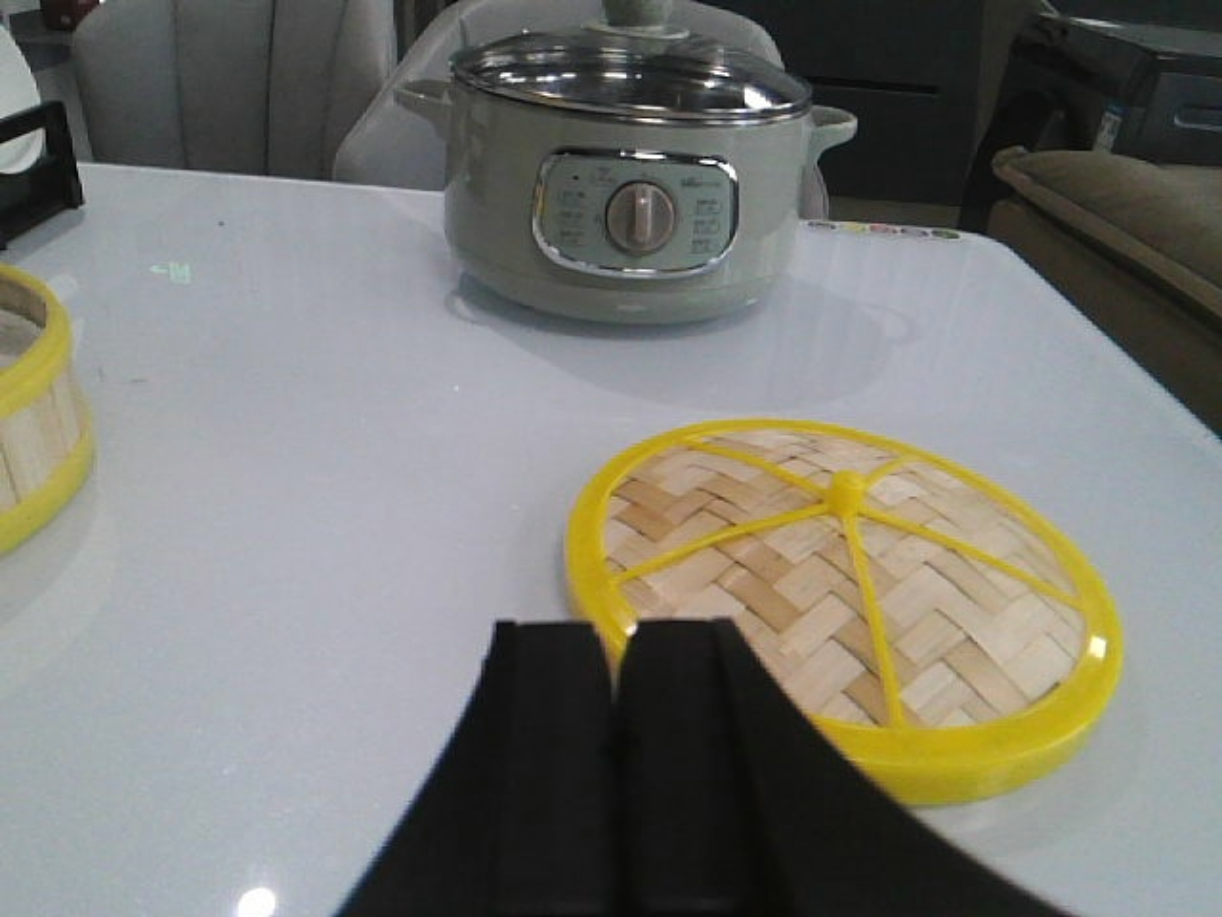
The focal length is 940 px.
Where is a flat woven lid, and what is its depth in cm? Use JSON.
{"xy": [852, 583], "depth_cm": 34.9}
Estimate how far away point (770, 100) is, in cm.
59.2
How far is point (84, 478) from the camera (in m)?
0.42
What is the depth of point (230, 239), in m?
0.71
